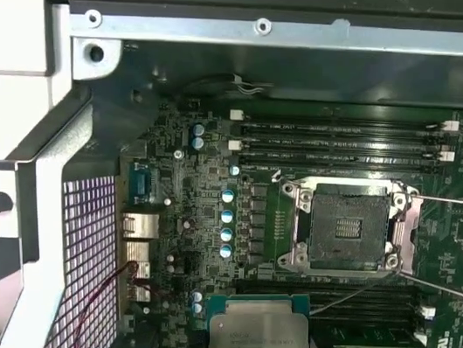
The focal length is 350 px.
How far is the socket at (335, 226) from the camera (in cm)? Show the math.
True size ≈ 8.8 cm
Endpoints: (292, 225), (413, 230)
Size in pixels = √((413 − 292)² + (230 − 225)²) = 121 px
Distance from the camera = focal length × true size ÷ size in pixels = 350 × 8.8 ÷ 121 = 25.5 cm
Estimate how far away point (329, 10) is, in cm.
10.0
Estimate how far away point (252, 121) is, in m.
0.25
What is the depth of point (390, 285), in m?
0.27
